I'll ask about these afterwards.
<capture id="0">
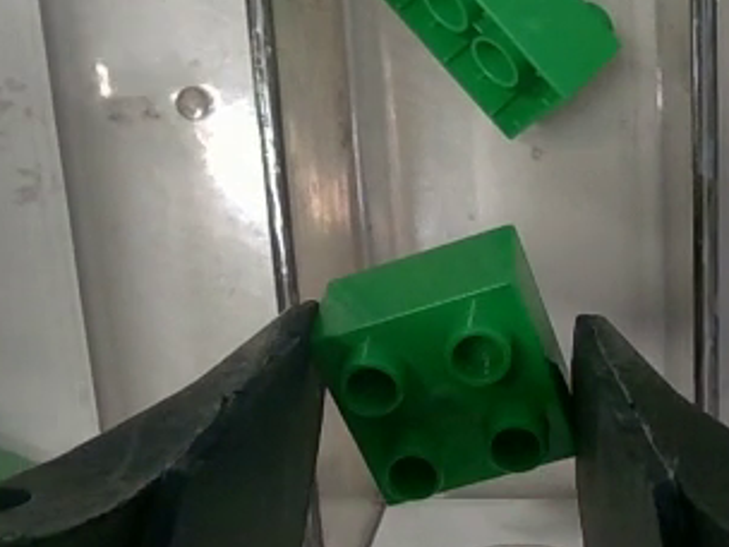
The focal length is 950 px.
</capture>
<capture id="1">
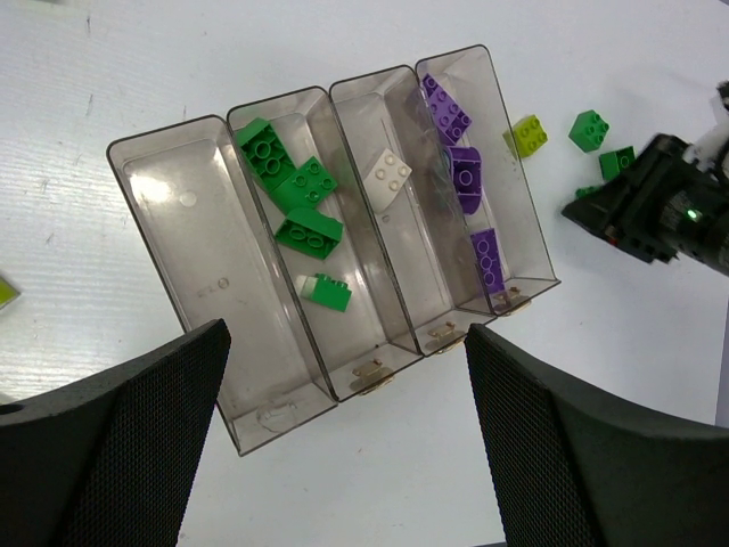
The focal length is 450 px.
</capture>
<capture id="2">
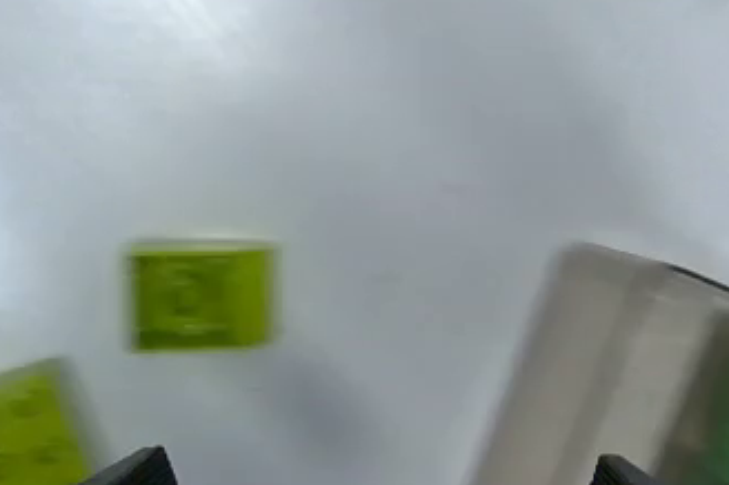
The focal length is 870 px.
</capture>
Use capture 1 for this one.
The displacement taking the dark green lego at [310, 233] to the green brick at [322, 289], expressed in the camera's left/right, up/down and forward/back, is 0.4 in right, 1.8 in down and 0.1 in back.
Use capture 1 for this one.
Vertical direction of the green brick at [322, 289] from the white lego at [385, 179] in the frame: down
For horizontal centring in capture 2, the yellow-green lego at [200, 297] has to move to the right.
